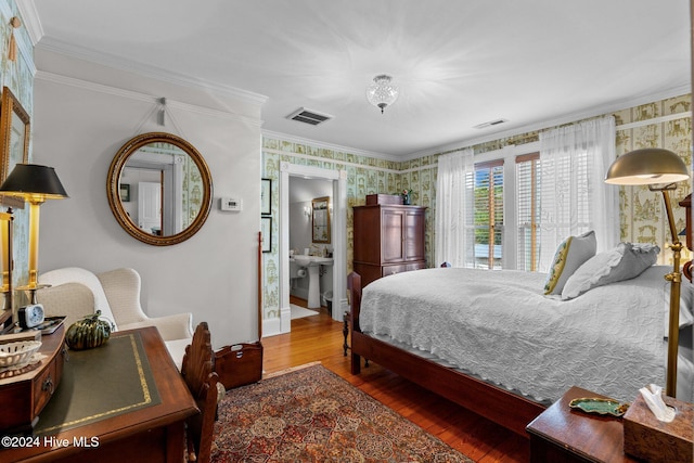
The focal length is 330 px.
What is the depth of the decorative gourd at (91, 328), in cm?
147.3
